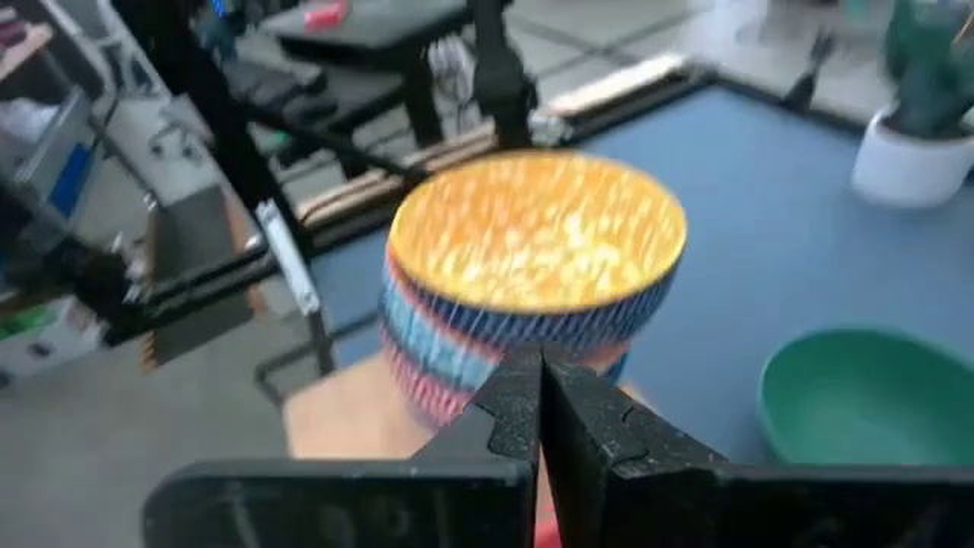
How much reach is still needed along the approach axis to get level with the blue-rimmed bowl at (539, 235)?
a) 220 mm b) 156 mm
b) 156 mm
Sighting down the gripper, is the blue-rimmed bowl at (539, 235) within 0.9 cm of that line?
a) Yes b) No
b) No
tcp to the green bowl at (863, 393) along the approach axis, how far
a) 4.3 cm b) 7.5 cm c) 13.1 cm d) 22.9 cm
d) 22.9 cm
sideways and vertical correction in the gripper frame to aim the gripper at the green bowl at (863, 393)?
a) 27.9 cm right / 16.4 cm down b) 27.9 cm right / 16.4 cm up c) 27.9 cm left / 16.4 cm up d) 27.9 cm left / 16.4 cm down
a) 27.9 cm right / 16.4 cm down
